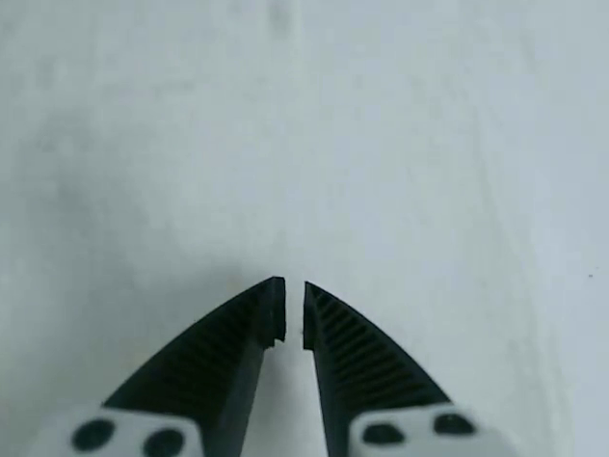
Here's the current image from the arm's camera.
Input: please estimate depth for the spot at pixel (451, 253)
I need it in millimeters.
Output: 143 millimeters
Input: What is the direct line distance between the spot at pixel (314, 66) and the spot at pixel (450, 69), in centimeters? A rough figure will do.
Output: 5 centimeters
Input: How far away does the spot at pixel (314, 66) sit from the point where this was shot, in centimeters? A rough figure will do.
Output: 15 centimeters
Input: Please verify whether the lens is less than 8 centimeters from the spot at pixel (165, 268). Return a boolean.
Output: False
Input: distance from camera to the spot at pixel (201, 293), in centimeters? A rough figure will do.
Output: 15 centimeters
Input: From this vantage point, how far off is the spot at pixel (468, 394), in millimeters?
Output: 137 millimeters
